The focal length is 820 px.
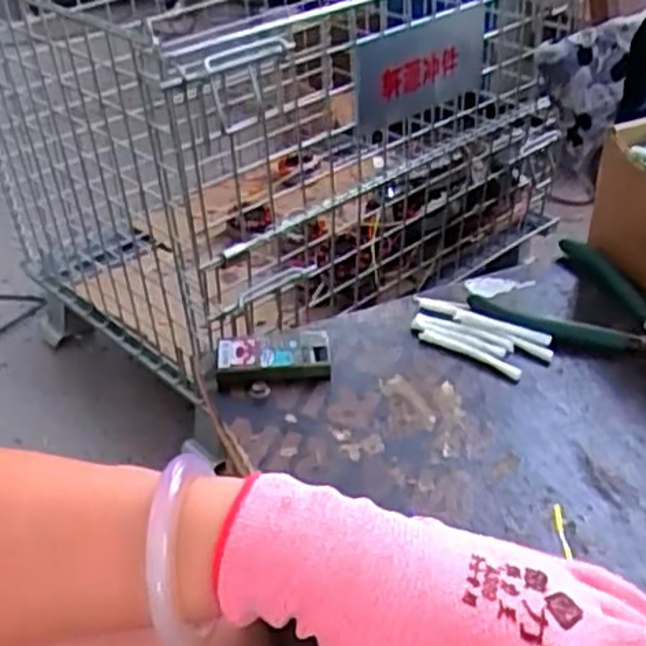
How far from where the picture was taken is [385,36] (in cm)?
103.3

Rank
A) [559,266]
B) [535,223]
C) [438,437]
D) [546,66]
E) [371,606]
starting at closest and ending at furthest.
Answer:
1. [371,606]
2. [438,437]
3. [559,266]
4. [546,66]
5. [535,223]

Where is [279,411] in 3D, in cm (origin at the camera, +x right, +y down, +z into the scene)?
(-2.5, 5.0, 46.9)

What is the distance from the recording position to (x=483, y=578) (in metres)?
0.264

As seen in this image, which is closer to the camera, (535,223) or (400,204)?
(400,204)

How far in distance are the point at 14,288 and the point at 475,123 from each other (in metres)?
0.961

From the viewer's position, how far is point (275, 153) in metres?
1.553

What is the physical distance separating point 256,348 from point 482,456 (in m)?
0.146

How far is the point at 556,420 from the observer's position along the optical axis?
0.452 metres

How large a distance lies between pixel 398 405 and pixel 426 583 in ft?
0.694

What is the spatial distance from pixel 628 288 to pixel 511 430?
17.4 centimetres

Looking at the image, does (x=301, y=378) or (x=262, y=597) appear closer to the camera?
(x=262, y=597)

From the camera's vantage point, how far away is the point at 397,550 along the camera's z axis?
0.267m

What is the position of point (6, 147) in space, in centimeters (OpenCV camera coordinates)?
(-51.8, -28.7, 135.2)

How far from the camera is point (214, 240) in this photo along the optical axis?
58.33 inches

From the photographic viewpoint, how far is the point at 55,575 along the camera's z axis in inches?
11.10

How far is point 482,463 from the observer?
0.432 meters

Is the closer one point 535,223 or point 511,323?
point 511,323

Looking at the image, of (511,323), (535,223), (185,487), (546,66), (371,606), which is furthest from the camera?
(535,223)

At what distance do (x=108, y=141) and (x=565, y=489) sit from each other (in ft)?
3.253

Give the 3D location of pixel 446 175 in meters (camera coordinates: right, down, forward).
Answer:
(0.190, -0.225, 1.259)

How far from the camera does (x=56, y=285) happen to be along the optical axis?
142.1cm

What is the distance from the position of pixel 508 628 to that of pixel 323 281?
97.3cm
